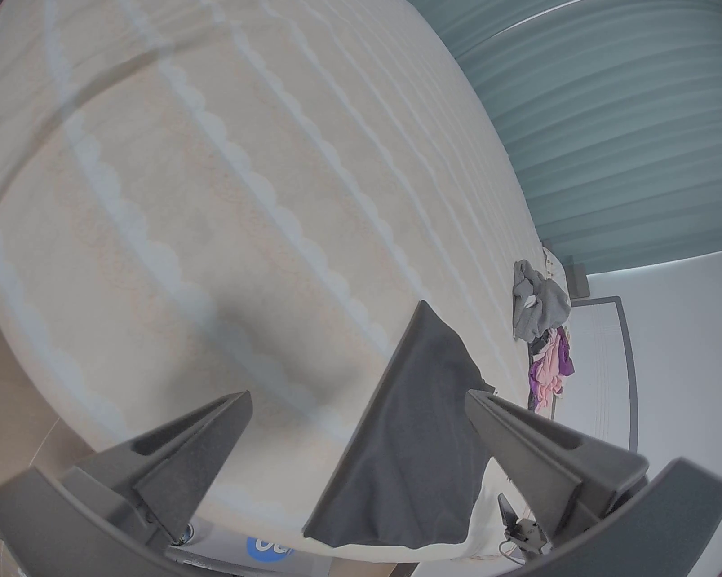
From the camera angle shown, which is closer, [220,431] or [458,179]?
[220,431]

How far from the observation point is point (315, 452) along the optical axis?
0.456 feet

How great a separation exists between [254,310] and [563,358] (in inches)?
31.75

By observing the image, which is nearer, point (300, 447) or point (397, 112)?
point (300, 447)

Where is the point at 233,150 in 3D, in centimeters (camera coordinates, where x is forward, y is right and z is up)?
(12.7, -8.4, 9.1)

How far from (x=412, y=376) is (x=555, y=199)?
167.8cm

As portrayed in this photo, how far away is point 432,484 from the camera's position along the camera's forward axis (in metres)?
0.185

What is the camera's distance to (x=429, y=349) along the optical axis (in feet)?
0.692

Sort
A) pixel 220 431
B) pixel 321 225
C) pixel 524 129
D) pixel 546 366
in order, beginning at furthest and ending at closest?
pixel 524 129, pixel 546 366, pixel 321 225, pixel 220 431

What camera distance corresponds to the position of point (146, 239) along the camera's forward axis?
0.092 metres

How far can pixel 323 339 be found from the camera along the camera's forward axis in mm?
157

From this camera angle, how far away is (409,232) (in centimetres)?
23.9

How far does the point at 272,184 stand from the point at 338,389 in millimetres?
151

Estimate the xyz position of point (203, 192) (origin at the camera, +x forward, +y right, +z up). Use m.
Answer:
(0.114, -0.092, 0.056)

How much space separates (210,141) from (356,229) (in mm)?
127

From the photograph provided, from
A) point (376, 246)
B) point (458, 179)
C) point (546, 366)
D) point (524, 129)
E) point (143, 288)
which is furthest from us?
point (524, 129)

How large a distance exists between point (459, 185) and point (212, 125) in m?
0.369

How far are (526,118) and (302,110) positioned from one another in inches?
59.71

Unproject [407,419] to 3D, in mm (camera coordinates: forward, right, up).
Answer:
(177, 38, -109)

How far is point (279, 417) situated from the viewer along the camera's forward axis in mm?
128

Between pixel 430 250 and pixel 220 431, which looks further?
pixel 430 250

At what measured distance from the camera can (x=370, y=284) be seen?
19.3 centimetres

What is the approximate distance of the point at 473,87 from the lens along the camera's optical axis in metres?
1.005
